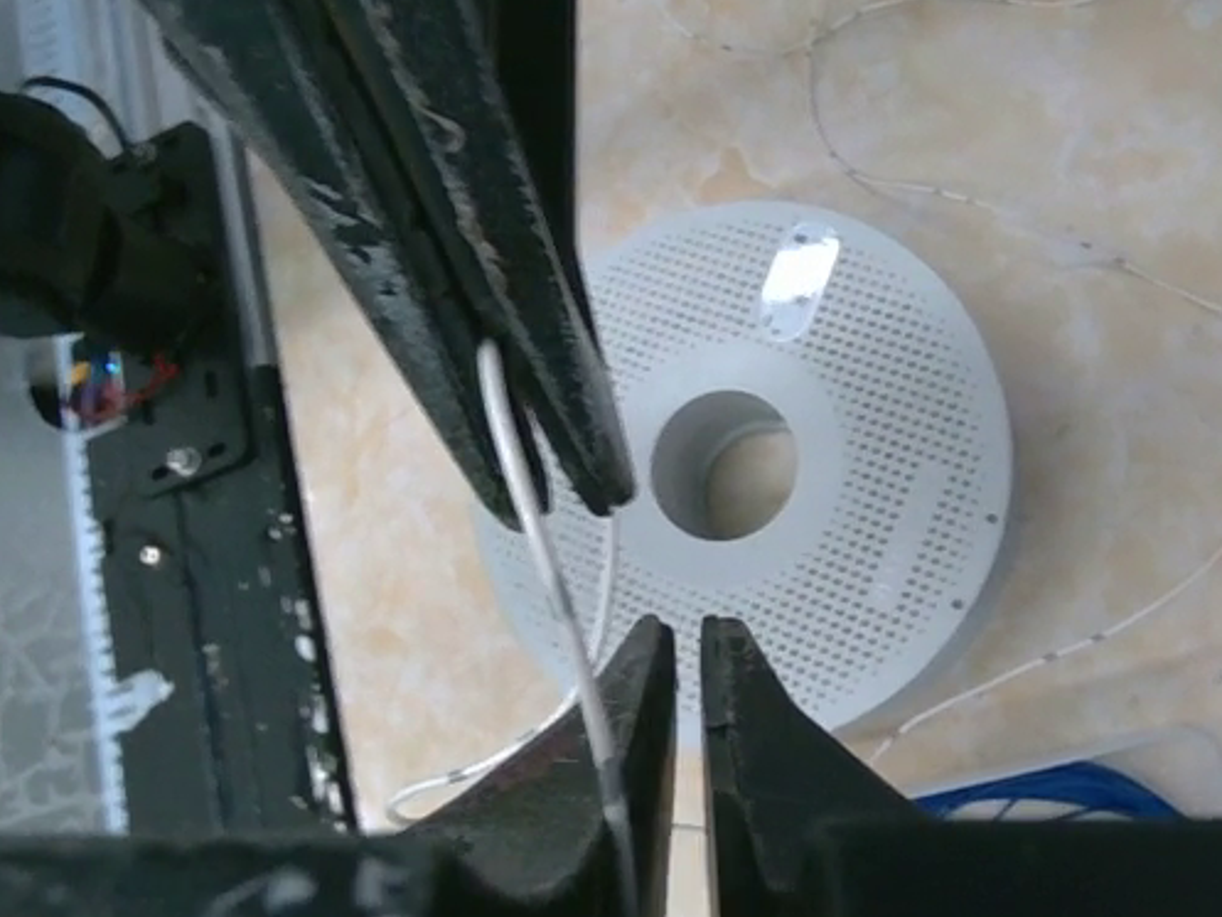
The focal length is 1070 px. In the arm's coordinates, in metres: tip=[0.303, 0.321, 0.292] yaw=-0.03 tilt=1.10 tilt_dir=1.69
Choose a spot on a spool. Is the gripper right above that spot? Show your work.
Spool: pixel (783, 328)
Going straight down, the gripper lands at: (880, 683)
Gap right in the image ~ -0.032 m
Gap up in the image ~ 0.125 m
Image right, in the arm's axes = (cos(yaw), sin(yaw)) = (cos(-0.03), sin(-0.03)) = (1.000, -0.030)
Image up, in the arm's axes = (-sin(yaw), cos(yaw)) = (0.030, 1.000)
Move = gap right * image right + gap up * image up = -0.032 * (1.000, -0.030) + 0.125 * (0.030, 1.000) = (-0.028, 0.126) m
Goal = tip + move = (0.303, 0.321) + (-0.028, 0.126) = (0.275, 0.447) m
Length of the move = sqrt((-0.028)**2 + 0.126**2) = 0.129 m
Lined up (within 0.02 m)? 0.129 >= 0.02, so no
